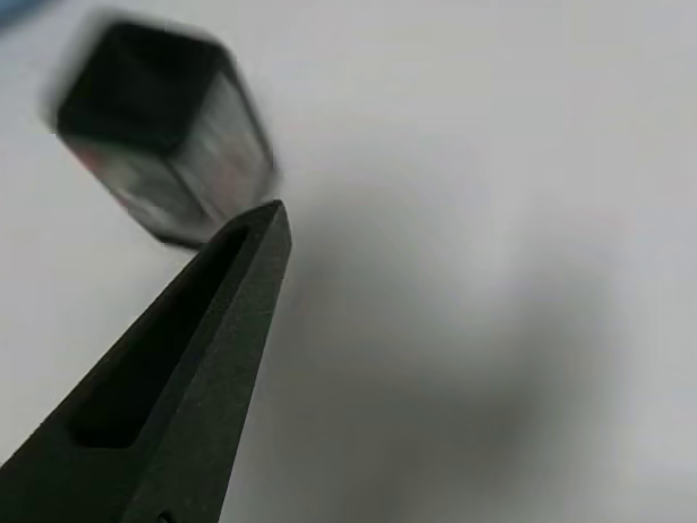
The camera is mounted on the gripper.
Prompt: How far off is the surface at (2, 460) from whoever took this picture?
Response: roughly 0.263 m

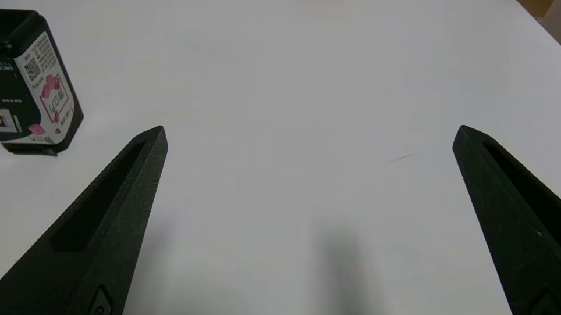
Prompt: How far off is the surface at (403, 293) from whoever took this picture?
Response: roughly 0.194 m

